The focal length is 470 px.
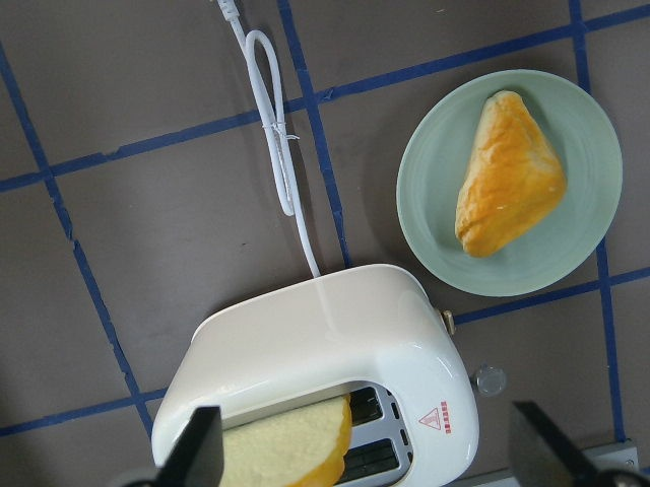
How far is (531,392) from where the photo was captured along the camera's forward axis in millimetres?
492

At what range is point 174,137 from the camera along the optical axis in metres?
0.415

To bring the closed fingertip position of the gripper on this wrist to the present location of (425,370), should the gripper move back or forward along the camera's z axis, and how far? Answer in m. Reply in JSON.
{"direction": "forward", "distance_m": 0.141}

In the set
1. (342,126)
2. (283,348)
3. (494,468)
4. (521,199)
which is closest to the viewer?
(283,348)

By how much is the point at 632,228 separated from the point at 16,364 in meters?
0.620

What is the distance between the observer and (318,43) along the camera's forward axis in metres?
0.398

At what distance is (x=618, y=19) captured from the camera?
0.400 metres

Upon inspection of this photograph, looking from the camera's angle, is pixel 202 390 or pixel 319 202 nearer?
pixel 202 390

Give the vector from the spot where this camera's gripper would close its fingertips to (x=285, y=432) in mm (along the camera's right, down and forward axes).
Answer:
(-38, 56, 123)

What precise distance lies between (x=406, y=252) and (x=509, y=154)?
128 millimetres

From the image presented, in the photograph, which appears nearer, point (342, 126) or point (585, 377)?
point (342, 126)

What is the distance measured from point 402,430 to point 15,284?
383 mm

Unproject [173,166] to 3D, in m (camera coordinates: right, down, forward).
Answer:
(-0.142, -0.066, 0.422)

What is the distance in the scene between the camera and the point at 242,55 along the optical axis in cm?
39.9

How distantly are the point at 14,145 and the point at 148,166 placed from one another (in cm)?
11.8

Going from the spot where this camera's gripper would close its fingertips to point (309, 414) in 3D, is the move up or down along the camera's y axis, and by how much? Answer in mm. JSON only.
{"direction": "down", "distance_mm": 51}

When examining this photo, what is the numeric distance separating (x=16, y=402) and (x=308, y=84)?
0.434m

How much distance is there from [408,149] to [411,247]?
86 millimetres

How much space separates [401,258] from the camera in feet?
1.477

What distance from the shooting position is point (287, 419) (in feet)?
0.980

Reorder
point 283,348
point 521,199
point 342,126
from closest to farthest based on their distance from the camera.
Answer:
point 283,348 → point 521,199 → point 342,126

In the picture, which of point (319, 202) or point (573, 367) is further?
point (573, 367)

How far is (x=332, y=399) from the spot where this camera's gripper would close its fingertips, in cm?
15.9

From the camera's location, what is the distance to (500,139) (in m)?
0.383

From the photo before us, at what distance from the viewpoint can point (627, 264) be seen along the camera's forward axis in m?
0.458

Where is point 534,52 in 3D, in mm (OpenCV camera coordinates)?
(176, -163, 405)

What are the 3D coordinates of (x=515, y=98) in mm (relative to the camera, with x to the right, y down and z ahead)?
(152, -117, 387)
